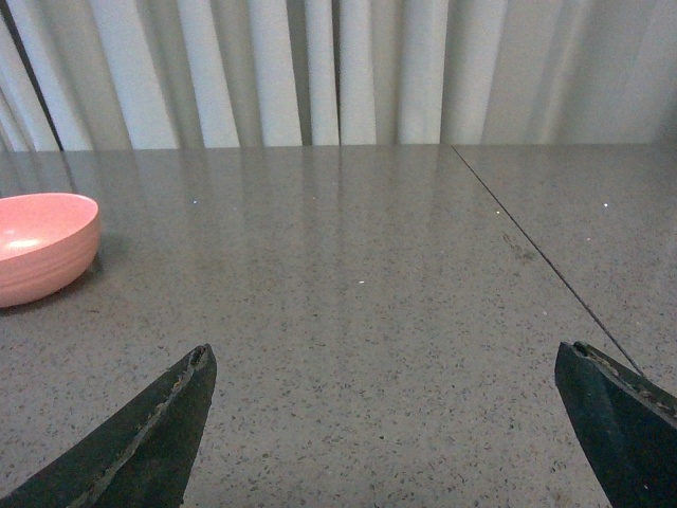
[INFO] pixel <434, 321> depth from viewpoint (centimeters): 30.5
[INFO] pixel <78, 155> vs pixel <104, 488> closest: pixel <104, 488>
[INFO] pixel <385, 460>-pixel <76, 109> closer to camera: pixel <385, 460>
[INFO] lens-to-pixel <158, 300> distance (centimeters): 33.4
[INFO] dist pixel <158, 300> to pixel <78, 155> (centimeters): 51.1
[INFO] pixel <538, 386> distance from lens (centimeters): 24.9
